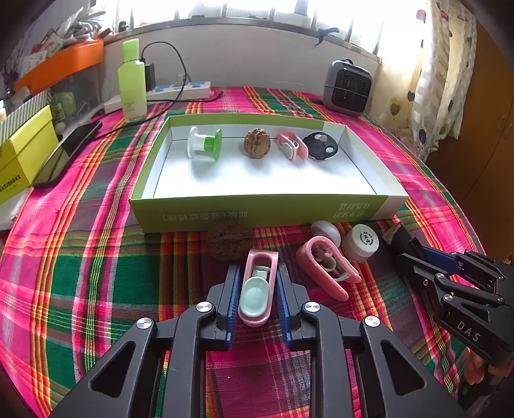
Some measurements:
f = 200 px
Which way must the shallow green-and-white box at pixel column 250, row 185 move to reach the white cap at pixel column 361, row 241, left or right? right
Which direction, right or left, gets the walnut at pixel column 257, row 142 over to the white cap at pixel column 361, row 241? right
Does the shallow green-and-white box at pixel column 250, row 185 need to move down or up in the image so that it reaches the pink clip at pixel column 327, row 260? down
